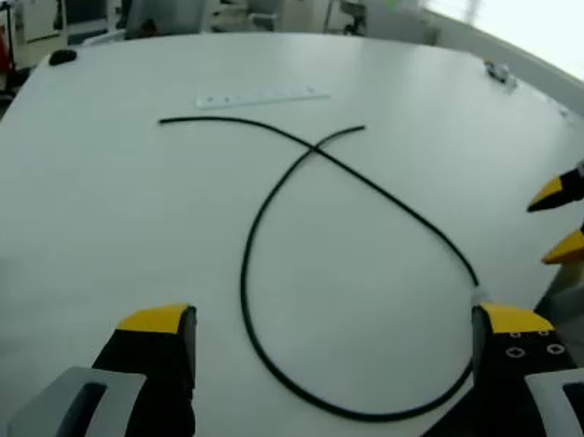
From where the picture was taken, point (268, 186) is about 402 mm away.
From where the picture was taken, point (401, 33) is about 1414 mm away.
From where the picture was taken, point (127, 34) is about 1176 mm away.
